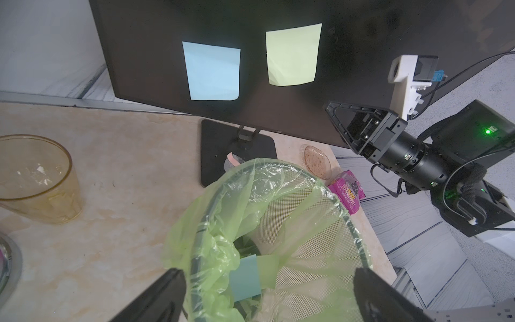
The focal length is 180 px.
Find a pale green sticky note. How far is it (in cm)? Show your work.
Pixel: (292, 45)
Edge pixels: (266, 57), (317, 53)
Span in pixels = sqrt((317 - 266)**2 + (57 - 53)**2) = 51 px
Actual span ~ 7.4 cm
Distance from the camera = focal length * actual span / span in pixels = 180 * 7.4 / 51 = 26.1 cm
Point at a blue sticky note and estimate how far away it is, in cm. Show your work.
Pixel: (212, 62)
Edge pixels: (209, 100), (211, 45)
Span in pixels = sqrt((211 - 209)**2 + (100 - 45)**2) = 55 px
Actual span ~ 8.0 cm
Distance from the camera = focal length * actual span / span in pixels = 180 * 8.0 / 55 = 26.2 cm
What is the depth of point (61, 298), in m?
0.263
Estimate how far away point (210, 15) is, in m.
0.211
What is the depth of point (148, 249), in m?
0.338
